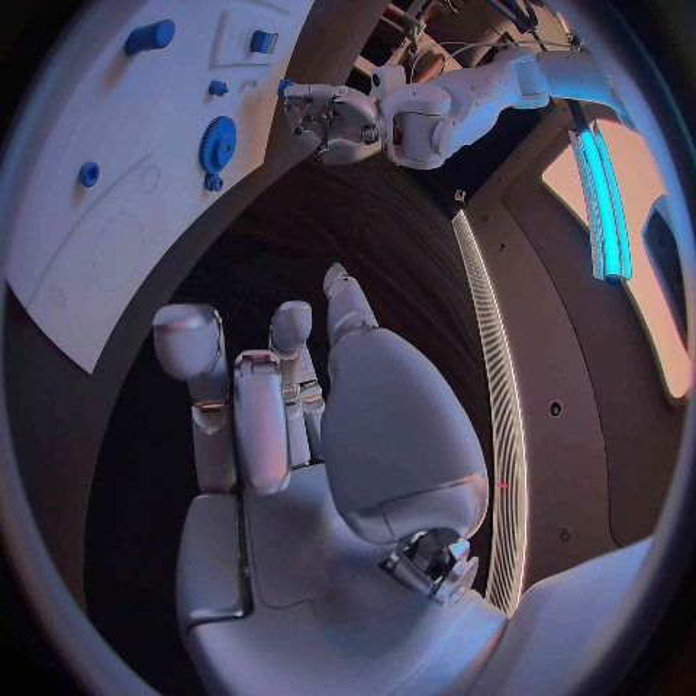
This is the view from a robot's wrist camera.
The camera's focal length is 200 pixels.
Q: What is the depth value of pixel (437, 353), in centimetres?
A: It's roughly 106.3 centimetres from the lens.
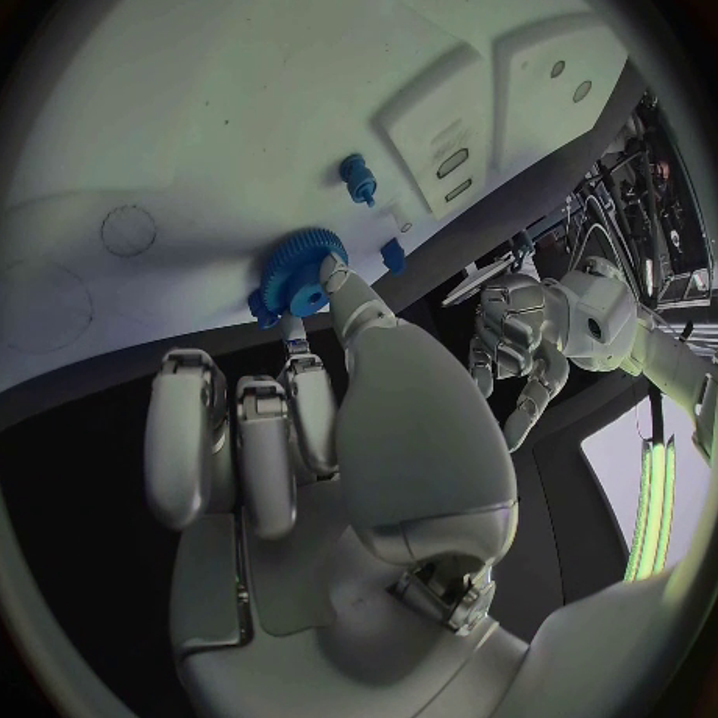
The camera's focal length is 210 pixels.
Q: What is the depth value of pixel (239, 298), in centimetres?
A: It's roughly 13.6 centimetres from the lens.
